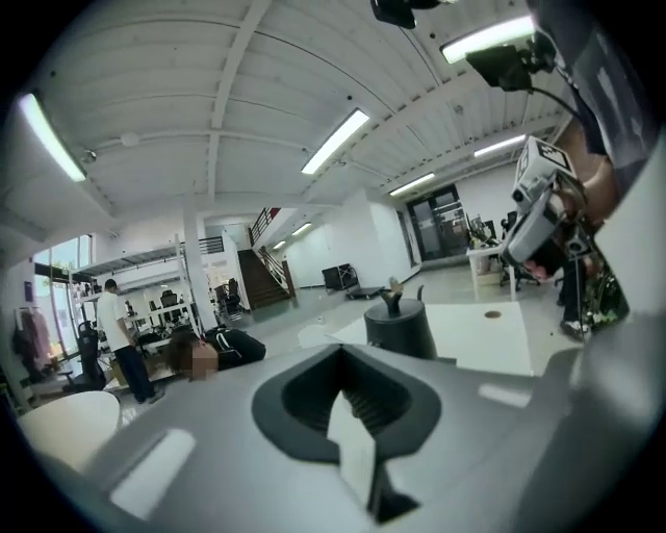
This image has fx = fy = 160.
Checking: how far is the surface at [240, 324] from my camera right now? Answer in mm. I'd say 3272mm.
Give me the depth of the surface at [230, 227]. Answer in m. I'd estimate 6.943m.
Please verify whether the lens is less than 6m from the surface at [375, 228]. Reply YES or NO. YES
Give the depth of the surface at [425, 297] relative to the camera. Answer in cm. It's about 277.6cm away.
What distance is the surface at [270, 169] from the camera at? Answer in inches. 90.8in or so.
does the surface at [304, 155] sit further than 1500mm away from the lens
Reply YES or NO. YES
